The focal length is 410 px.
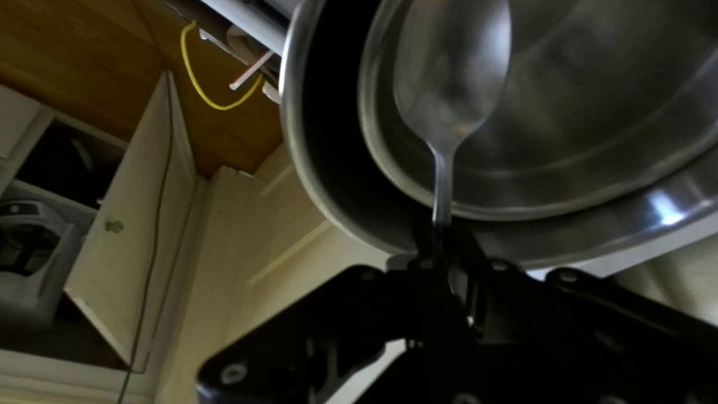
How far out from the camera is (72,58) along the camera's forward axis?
1.196 metres

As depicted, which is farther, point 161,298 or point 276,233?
point 276,233

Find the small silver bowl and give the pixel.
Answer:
(566,151)

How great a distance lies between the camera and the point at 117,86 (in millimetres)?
1258

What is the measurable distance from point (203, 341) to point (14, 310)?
434mm

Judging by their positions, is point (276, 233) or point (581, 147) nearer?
point (581, 147)

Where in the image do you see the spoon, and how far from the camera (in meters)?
(451, 73), 0.160 meters

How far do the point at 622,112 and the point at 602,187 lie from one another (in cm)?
4.1

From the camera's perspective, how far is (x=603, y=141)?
22.4 centimetres

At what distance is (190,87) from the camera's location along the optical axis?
135.2 cm

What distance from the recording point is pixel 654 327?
0.322ft

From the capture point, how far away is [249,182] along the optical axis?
1.584 metres

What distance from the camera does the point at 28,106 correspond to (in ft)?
3.766

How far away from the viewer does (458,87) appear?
0.529 feet

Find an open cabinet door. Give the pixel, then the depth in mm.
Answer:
(132,225), 923 mm

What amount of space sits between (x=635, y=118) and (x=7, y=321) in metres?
1.285

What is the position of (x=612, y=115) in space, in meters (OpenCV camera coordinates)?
(0.133, -0.047, 0.218)

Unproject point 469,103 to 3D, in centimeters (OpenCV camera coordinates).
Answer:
(4.3, -4.0, 16.3)

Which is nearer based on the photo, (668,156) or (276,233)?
(668,156)

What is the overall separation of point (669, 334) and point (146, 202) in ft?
3.555
